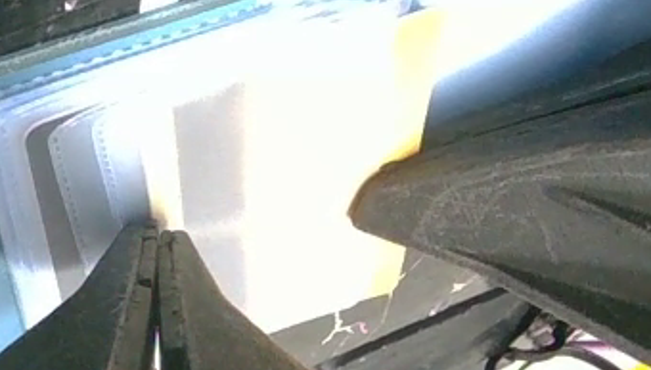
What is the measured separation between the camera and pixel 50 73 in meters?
0.111

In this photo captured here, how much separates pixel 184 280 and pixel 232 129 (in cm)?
3.6

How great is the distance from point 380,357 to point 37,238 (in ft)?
0.810

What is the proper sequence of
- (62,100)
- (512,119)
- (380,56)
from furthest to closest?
(512,119) > (380,56) > (62,100)

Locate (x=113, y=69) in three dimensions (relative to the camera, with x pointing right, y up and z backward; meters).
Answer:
(-0.030, 0.016, -0.115)

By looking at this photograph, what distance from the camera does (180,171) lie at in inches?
5.53

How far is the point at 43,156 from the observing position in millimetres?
121

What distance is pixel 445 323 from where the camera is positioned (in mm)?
367

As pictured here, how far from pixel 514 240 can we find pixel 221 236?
0.187 feet

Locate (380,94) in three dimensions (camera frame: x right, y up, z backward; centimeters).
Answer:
(0.9, 1.6, -15.2)

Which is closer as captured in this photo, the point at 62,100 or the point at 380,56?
the point at 62,100

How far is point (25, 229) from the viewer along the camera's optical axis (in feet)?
0.431

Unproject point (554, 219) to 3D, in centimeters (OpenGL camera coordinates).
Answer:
(4.2, -0.6, -16.7)

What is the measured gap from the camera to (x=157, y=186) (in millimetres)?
140

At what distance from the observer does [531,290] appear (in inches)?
6.84

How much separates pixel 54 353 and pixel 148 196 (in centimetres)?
5.9

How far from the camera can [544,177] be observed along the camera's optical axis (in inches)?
6.34

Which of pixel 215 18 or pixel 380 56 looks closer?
pixel 215 18

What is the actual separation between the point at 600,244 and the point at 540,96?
3.0 cm

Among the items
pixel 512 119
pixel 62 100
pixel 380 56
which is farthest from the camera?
pixel 512 119

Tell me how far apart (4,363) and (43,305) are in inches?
2.85

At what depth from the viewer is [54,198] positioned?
5.10 inches

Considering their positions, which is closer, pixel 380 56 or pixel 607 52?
pixel 380 56
